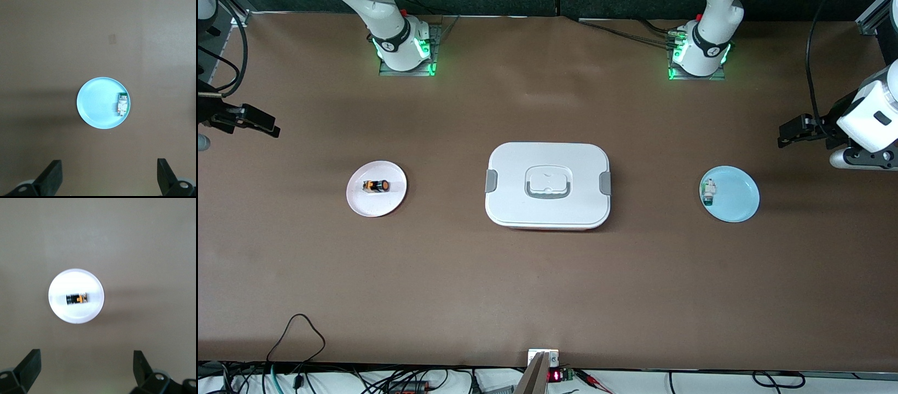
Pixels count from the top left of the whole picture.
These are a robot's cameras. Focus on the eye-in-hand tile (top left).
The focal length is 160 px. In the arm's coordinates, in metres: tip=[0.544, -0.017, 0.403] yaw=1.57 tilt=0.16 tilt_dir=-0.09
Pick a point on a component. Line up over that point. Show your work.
Component: pixel (122, 104)
Going straight down, the gripper lands at: (119, 90)
Error right in the picture ≈ 0.012 m
Error up in the picture ≈ -0.042 m
Picture right, in the arm's axes = (cos(yaw), sin(yaw)) = (cos(1.57), sin(1.57)) = (0.001, 1.000)
Picture up, in the arm's axes = (-sin(yaw), cos(yaw)) = (-1.000, 0.001)
Move = error right · picture right + error up · picture up = 0.012 · (0.001, 1.000) + (-0.042) · (-1.000, 0.001) = (0.042, 0.012) m
Target = tip + move = (0.544, -0.017) + (0.042, 0.012) = (0.586, -0.005) m
Distance to move = √(0.042² + 0.012²) = 0.044 m
Lined up before the move (within 0.02 m)? 0.044 ≥ 0.02, so no
